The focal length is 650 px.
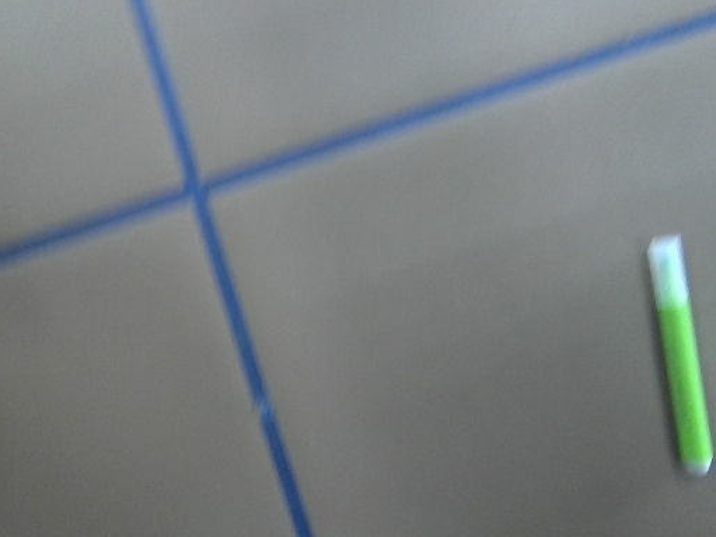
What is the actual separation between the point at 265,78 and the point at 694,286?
0.28 metres

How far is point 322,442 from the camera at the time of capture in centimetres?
39.6

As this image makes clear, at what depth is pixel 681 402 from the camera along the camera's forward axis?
39.5 cm

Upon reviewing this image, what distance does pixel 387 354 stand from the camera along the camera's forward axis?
15.51 inches

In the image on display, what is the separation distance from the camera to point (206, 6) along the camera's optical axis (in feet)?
1.26

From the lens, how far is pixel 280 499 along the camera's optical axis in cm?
39.7

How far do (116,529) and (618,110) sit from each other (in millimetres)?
393

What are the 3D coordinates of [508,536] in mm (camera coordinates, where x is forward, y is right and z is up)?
(399, 90, -161)

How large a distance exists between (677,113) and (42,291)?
1.288ft

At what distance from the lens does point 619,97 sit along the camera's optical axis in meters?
0.39

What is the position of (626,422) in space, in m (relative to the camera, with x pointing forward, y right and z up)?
(0.396, 0.160, -0.092)

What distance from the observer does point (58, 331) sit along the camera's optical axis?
0.39m

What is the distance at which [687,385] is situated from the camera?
395 millimetres

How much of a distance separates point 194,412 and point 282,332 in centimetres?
7.2

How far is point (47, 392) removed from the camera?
39.4 cm

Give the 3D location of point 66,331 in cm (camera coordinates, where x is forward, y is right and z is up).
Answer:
(39.2, -17.7, -3.8)

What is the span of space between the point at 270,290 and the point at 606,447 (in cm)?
22.2

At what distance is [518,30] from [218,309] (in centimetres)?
24.3
